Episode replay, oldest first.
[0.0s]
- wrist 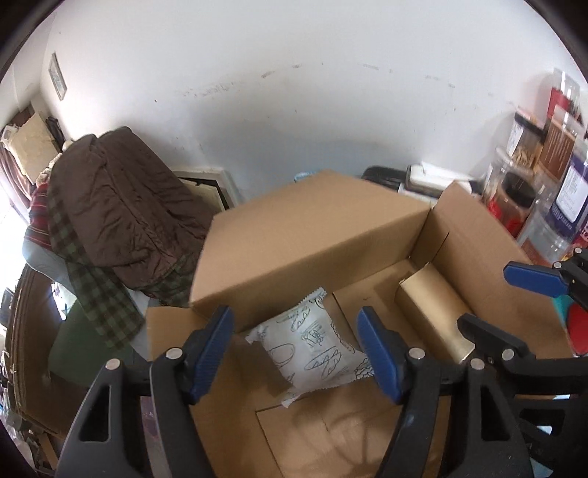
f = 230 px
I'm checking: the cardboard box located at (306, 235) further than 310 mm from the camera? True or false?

false

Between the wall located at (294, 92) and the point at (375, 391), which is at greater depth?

wall located at (294, 92)

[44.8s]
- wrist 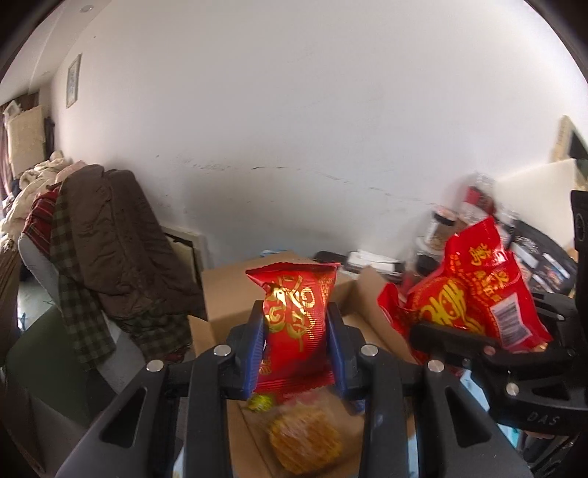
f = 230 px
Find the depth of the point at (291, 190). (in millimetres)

575

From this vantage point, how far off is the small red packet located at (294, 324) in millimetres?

101

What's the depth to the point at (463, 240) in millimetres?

103

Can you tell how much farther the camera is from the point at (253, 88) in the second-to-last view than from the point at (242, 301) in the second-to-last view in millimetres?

208

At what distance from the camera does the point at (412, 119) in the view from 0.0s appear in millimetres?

306

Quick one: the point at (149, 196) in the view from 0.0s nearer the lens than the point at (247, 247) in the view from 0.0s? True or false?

false

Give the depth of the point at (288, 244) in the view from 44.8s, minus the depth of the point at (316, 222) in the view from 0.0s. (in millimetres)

447

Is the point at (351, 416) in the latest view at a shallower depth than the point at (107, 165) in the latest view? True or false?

true

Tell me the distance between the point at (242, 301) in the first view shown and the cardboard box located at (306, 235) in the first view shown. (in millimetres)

79

